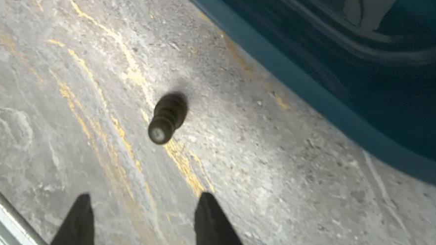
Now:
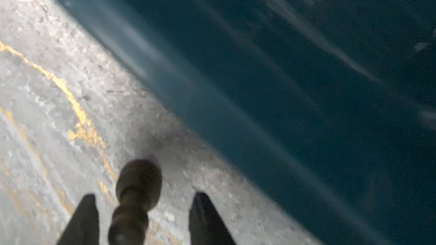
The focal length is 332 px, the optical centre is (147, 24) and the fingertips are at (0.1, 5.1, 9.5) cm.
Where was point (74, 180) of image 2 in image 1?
[125, 110]
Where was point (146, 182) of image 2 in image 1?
[175, 105]
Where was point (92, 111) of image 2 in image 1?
[139, 59]
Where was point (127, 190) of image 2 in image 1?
[162, 110]
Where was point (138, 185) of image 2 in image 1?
[169, 107]
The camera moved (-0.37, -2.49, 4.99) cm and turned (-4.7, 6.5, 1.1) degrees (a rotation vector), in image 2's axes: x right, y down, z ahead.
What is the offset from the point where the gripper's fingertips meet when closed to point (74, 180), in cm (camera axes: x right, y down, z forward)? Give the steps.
In image 1: (125, 110)
Lens distortion: small
Without the rotation = (125, 110) rotated by (4.7, -6.5, -1.1) degrees = (89, 83)
Disparity in y = 83 − 180 = -97 px
Pixels from centre = 83 − 24 = 59 px
Depth = (focal length × move down − pixels from centre × move ahead) / disparity = (332 × (-2.49) − 59 × 4.99) / (-97) = (-826.68 − 294.41) / (-97) = -1121.09 / (-97) = 11.6 cm
Right of the camera ≈ -2.5 cm
Down from the camera ≈ 5.0 cm
Offset = (right, down, depth) − fingertips = (-2.5, 5.0, 11.6) − (0.1, 5.1, 9.5) = (-2.6, -0.1, 2.1) cm
Between the fingers? no
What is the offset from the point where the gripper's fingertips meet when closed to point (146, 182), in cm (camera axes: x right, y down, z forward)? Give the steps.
In image 1: (175, 105)
Lens distortion: small
Without the rotation = (175, 105) rotated by (4.7, -6.5, -1.1) degrees = (138, 76)
Disparity in y = 76 − 182 = -106 px
Pixels from centre = 76 − 24 = 52 px
Depth = (focal length × move down − pixels from centre × move ahead) / disparity = (332 × (-2.49) − 52 × 4.99) / (-106) = (-826.68 − 259.48) / (-106) = -1086.16 / (-106) = 10.2 cm
Right of the camera ≈ 0.0 cm
Down from the camera ≈ 4.6 cm
Offset = (right, down, depth) − fingertips = (0.0, 4.6, 10.2) − (0.1, 5.1, 9.5) = (-0.1, -0.5, 0.7) cm
Between the fingers? maybe
